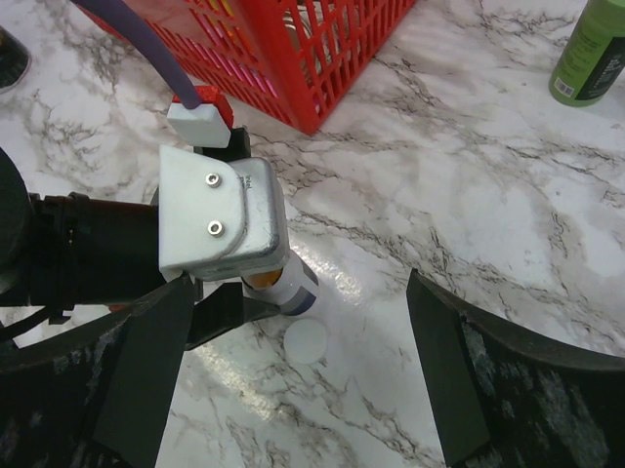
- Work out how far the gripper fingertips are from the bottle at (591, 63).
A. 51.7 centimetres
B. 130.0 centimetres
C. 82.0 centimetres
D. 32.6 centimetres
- D.
